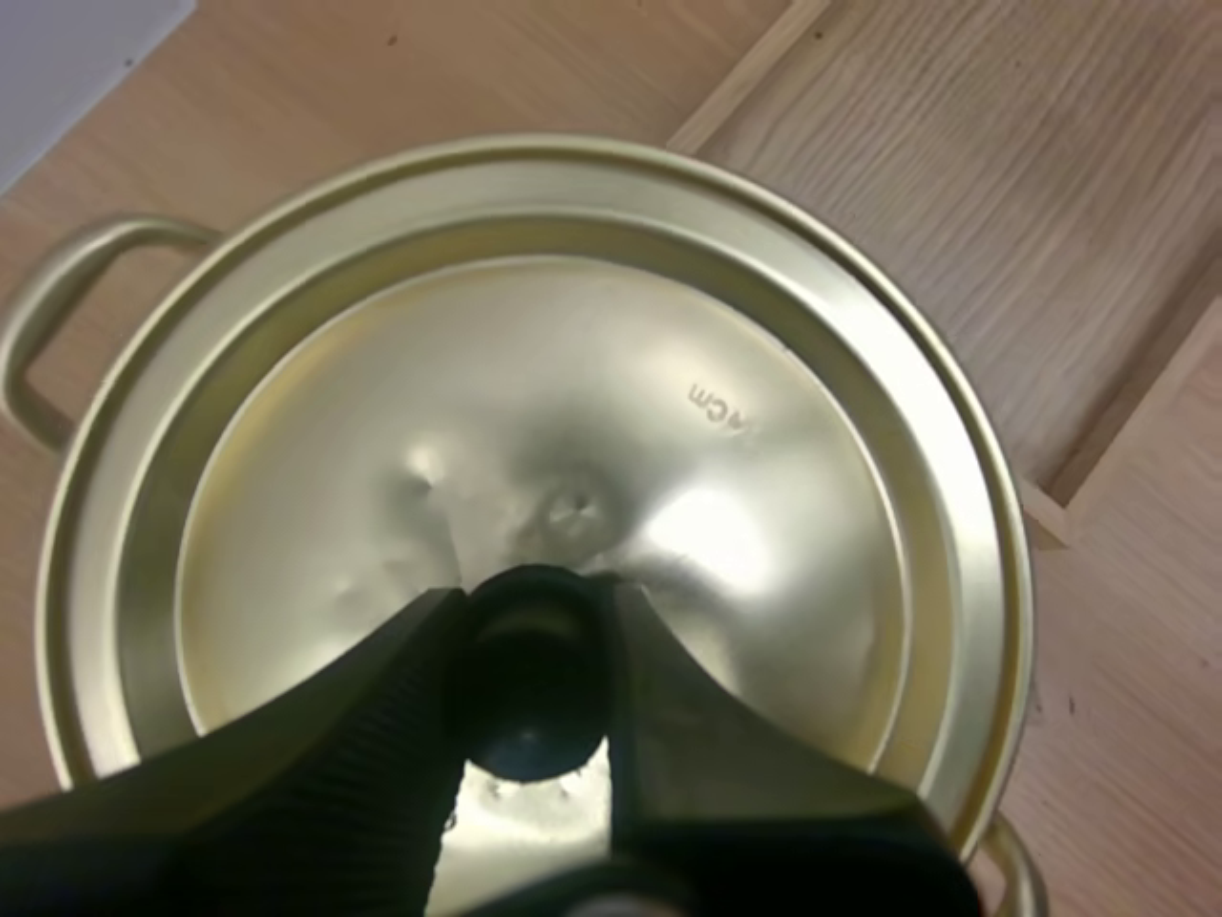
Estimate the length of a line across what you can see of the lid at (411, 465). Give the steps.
Real size: about 16.8 cm
Edge pixels: (77, 439), (1018, 514)
Apparent size = sqrt((1018 - 77)^2 + (514 - 439)^2) = 944 px
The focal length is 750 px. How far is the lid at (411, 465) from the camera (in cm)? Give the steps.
Distance from the camera = focal length * real size / apparent size = 750 * 16.8 / 944 = 13.3 cm
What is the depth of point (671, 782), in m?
0.060
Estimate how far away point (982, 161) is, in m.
0.235
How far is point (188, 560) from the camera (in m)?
0.140
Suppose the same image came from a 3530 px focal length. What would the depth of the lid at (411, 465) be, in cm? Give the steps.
Distance from the camera = focal length * real size / apparent size = 3530 * 16.8 / 944 = 62.8 cm
